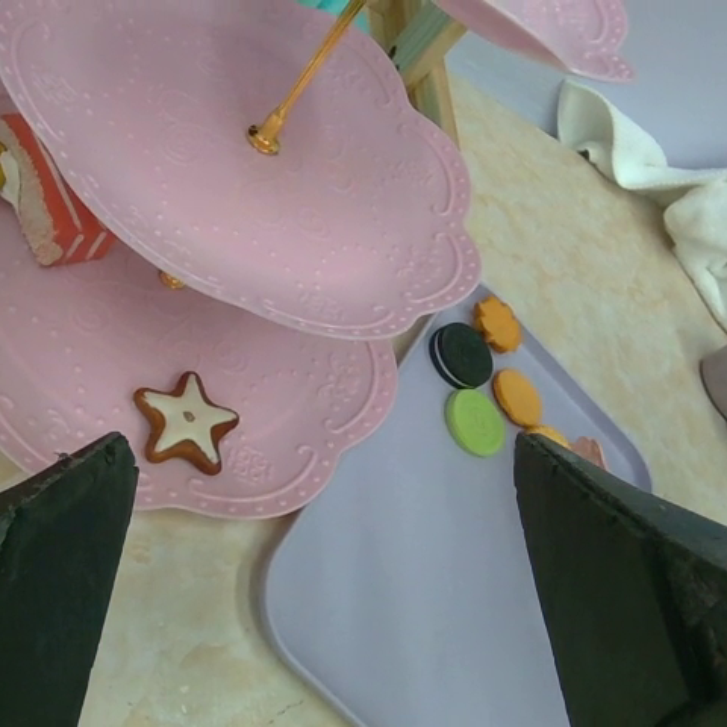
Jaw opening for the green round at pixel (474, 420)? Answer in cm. Best guess: 4.6 centimetres.
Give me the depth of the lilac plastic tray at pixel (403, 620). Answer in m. Depth: 0.327 metres.
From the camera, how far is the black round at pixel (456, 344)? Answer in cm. Its depth is about 43.0 centimetres.
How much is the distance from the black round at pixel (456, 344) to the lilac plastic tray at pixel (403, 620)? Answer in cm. Approximately 18.1 centimetres.
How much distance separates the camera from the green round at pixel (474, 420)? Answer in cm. 41.2 centimetres, roughly.
